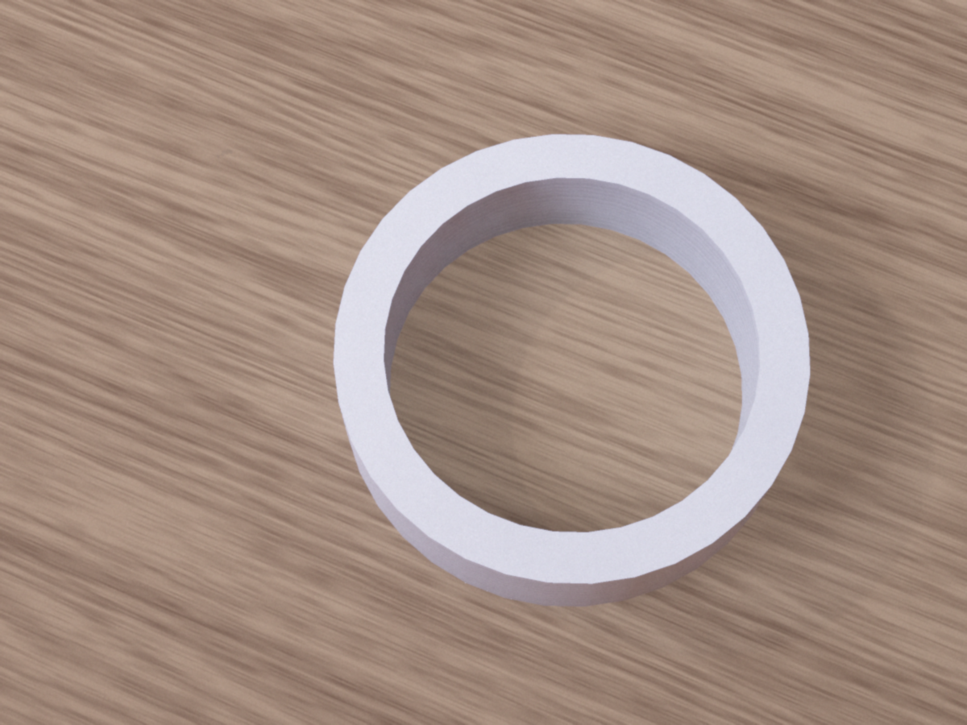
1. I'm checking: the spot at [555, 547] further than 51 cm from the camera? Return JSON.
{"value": false}
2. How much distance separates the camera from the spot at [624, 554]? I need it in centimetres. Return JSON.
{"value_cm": 32.1}
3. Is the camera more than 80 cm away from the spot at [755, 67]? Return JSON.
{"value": false}
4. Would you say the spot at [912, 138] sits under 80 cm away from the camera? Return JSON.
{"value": true}
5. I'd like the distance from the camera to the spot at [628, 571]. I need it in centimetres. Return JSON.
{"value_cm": 32.0}
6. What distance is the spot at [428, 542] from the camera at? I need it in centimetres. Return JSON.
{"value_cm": 32.8}
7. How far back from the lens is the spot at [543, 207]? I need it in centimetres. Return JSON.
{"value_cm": 36.1}
